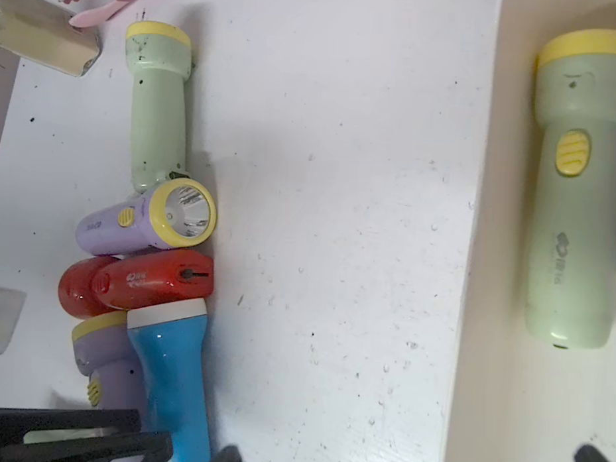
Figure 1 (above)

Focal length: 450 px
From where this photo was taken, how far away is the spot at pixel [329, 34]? roughly 30.7 centimetres
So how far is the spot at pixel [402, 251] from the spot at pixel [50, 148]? roughly 42.9 centimetres
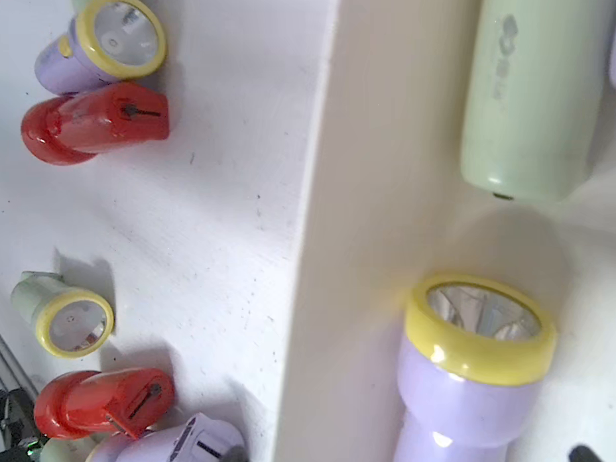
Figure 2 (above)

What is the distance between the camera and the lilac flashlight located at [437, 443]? roughly 13.1 centimetres
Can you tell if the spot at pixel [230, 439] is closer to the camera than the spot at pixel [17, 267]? yes
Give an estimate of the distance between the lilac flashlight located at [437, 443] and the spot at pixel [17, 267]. roughly 55.3 centimetres
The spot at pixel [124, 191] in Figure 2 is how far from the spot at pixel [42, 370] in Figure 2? roughly 25.9 centimetres
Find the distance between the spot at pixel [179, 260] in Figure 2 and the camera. roughly 31.6 centimetres
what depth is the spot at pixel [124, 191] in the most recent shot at roughly 36.7 centimetres
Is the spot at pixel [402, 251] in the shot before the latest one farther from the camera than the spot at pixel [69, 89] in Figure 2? no
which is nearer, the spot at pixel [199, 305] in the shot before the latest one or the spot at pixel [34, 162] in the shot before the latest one the spot at pixel [199, 305] in the shot before the latest one
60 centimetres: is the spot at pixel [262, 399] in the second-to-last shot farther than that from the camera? no
